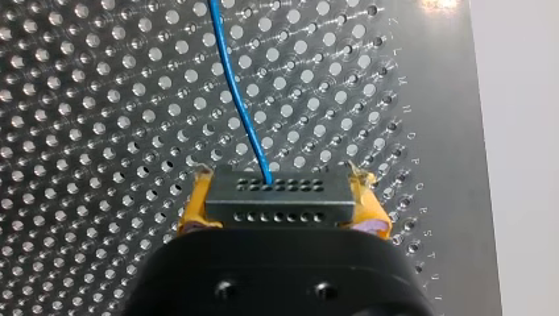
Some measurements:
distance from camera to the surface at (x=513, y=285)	35.0 cm
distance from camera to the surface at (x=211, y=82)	28.6 cm
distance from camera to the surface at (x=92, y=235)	32.9 cm
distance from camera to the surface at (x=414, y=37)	28.2 cm
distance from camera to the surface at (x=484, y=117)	30.6 cm
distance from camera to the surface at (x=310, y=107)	29.1 cm
